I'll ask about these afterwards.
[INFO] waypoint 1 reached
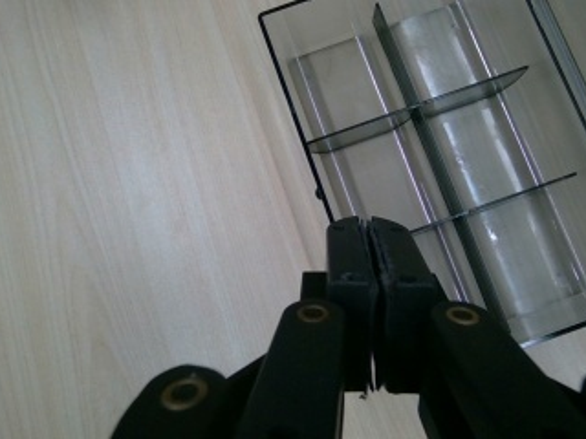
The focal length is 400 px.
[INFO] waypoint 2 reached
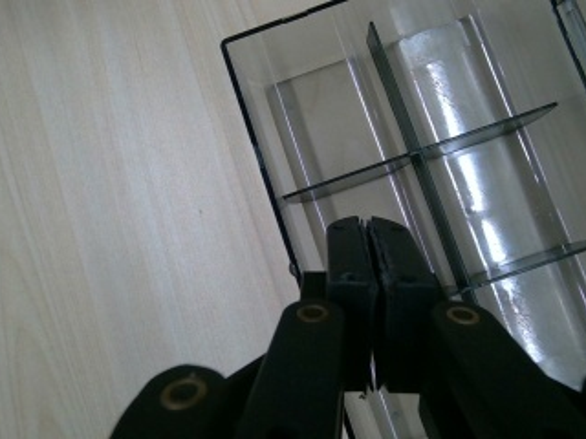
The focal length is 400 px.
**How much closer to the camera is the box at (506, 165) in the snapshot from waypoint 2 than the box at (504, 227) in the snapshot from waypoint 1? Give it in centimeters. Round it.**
3 centimeters

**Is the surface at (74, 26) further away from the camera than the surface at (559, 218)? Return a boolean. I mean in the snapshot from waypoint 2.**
True

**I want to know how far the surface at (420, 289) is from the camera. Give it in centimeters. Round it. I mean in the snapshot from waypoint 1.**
7 centimeters

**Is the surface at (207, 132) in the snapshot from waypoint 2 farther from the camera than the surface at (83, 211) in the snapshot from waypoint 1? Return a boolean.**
False

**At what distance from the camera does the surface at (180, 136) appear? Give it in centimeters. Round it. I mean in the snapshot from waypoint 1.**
24 centimeters

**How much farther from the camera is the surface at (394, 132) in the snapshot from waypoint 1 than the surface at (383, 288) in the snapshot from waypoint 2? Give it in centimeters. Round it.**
15 centimeters

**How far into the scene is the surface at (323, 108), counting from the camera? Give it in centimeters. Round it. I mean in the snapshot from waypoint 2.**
19 centimeters

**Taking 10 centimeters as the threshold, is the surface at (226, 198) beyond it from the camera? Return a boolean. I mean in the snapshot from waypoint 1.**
True

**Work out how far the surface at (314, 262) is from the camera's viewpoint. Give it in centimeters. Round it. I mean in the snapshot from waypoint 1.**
22 centimeters

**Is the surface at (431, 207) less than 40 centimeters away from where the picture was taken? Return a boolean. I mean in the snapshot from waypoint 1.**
True

